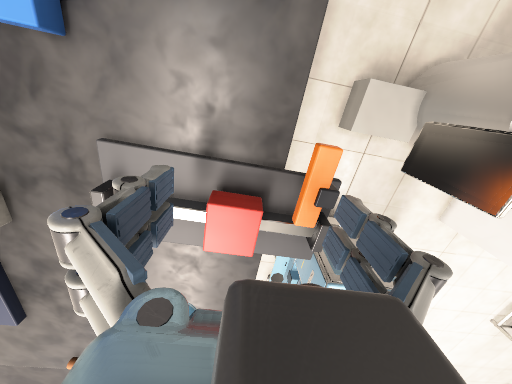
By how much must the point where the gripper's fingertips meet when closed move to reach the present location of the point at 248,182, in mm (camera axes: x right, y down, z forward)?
(-7, -23, 51)

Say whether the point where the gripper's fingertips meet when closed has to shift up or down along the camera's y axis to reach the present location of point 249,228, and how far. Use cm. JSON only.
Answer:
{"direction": "down", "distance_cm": 2.0}

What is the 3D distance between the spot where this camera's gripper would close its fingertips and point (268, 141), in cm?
7.8

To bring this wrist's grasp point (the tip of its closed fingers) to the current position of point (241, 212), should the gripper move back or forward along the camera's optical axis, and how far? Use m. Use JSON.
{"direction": "forward", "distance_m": 0.025}

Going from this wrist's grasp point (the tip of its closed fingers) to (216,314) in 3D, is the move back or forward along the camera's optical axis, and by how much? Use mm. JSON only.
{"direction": "back", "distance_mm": 97}

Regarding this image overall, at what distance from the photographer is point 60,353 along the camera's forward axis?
342mm

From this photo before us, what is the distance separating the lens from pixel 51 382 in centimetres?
46.2

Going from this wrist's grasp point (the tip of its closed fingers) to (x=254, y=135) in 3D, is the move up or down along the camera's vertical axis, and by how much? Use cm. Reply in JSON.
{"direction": "up", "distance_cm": 6.8}

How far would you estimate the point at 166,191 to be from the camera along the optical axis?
127 millimetres

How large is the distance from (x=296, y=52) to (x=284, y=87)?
0.088 feet

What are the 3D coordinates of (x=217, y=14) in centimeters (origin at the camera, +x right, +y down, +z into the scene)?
(-2.9, -13.6, 15.1)

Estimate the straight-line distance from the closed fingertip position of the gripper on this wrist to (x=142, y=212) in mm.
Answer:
76

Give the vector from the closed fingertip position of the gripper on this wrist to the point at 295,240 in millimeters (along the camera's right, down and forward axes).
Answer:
(47, 44, 85)

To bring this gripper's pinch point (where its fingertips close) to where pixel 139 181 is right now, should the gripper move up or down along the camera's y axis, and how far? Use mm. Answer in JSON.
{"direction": "up", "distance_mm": 19}

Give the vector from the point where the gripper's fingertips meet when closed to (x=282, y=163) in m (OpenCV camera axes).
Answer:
(0.028, -0.043, 0.054)

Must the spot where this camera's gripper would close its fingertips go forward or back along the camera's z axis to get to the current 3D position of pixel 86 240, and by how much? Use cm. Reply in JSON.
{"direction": "back", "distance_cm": 8.3}

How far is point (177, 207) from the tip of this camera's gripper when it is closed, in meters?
0.087

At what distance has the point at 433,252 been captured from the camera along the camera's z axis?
146.9 cm

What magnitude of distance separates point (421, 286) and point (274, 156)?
0.497ft

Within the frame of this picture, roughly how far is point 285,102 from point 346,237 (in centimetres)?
12.6
